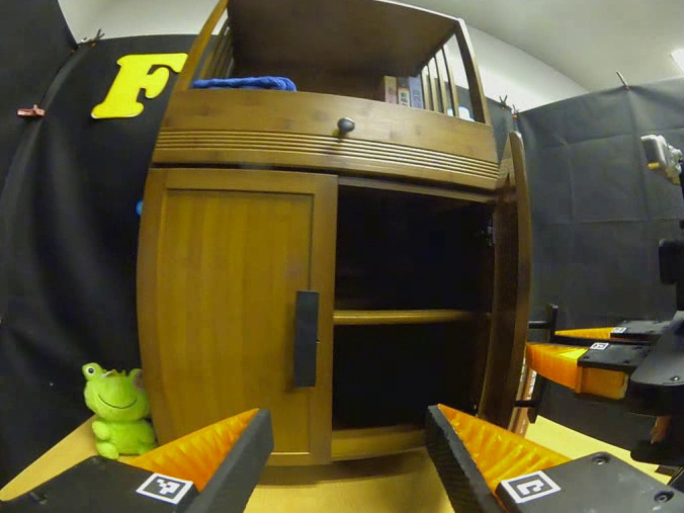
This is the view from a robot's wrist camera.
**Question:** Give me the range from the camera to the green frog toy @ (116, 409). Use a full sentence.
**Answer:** The green frog toy @ (116, 409) is at a depth of 427 mm.

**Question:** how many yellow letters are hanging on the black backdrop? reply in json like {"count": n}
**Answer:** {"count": 1}

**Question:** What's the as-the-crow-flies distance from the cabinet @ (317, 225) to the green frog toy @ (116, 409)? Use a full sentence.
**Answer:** The green frog toy @ (116, 409) lies at a distance from the cabinet @ (317, 225) of about 531 mm.

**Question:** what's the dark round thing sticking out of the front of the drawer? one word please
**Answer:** knob

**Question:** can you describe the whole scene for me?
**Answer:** a wooden cabinet stands in front of black curtains, with its left door closed and its right door open to show an empty-looking shelf. there's a blue cloth and some books on top, a yellow letter f on the backdrop, and a green frog plush at the lower left. orange and black gripper fingers reach in from the bottom, and more robot parts are on the right.

